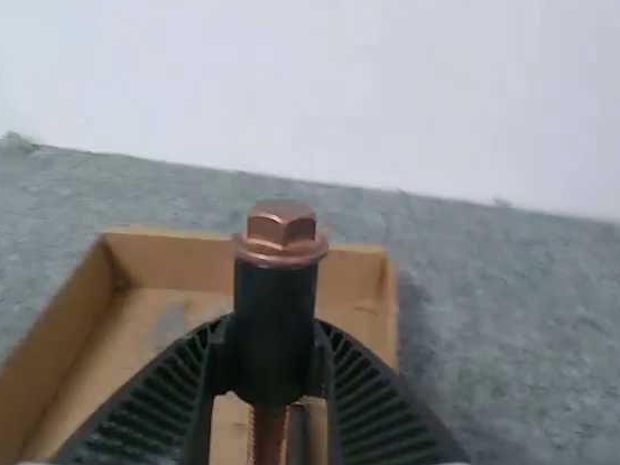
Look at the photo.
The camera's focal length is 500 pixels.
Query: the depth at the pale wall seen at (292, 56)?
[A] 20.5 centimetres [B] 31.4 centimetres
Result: B
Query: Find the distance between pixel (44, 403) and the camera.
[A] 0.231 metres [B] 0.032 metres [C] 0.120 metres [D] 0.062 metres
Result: A
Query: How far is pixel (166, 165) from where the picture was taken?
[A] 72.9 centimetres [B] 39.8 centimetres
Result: B
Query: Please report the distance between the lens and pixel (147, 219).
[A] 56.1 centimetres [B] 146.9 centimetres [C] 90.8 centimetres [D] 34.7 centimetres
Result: D
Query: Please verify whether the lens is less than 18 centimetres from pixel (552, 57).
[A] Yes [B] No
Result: B
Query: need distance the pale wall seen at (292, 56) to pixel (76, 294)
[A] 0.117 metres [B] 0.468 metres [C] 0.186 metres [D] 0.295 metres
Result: C
